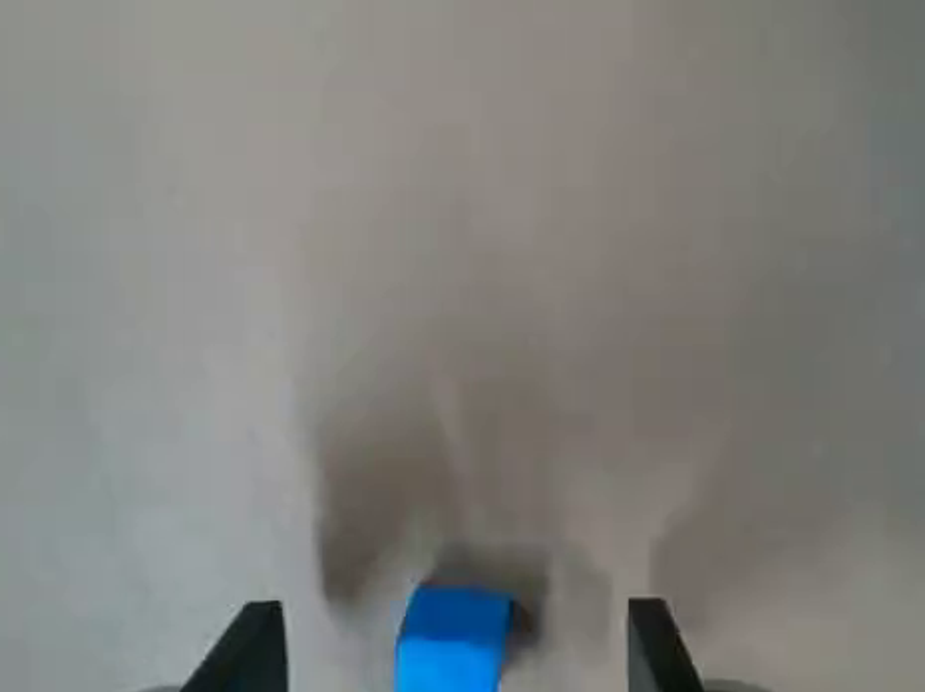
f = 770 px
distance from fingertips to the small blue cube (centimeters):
2
